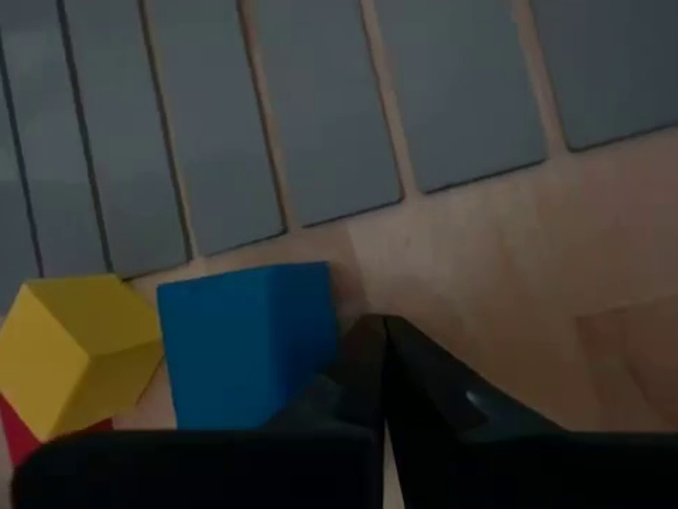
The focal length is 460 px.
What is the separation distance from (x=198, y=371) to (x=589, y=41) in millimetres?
102

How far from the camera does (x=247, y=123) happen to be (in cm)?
11.8

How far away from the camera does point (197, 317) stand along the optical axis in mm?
93

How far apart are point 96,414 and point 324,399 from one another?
9.0 centimetres

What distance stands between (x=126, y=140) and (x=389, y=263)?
0.283 feet

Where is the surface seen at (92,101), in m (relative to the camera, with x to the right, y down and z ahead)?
(-0.075, -0.046, 0.138)

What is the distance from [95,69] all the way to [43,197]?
4.5 cm

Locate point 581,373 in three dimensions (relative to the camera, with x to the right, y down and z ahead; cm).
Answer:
(4.9, 2.4, 9.1)

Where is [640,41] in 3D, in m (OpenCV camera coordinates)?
(0.057, -0.040, 0.086)

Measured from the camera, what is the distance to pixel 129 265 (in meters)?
0.134

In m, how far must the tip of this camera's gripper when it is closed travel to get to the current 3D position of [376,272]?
0.015

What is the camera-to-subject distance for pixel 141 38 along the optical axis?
130 mm

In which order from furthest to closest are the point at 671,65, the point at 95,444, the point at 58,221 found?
the point at 58,221
the point at 671,65
the point at 95,444

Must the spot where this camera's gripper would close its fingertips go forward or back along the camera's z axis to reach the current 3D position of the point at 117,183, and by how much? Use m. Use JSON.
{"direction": "forward", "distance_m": 0.026}

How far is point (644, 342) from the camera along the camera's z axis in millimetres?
87

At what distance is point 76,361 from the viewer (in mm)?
108

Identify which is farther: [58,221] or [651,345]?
[58,221]

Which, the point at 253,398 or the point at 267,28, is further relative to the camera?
the point at 267,28

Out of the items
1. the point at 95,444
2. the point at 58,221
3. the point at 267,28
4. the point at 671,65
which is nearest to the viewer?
the point at 95,444

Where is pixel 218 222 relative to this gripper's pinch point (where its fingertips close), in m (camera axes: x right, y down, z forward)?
(-0.043, -0.027, 0.012)

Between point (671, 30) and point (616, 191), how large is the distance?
0.101ft

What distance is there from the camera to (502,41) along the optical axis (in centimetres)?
9.5

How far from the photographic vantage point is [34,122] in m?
0.147

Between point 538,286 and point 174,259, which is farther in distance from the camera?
point 174,259

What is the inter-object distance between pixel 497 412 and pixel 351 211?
0.058 metres

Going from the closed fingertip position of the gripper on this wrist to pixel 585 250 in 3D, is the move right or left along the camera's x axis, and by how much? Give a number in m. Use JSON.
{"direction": "right", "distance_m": 0.038}

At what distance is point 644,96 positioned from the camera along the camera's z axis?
0.086 metres
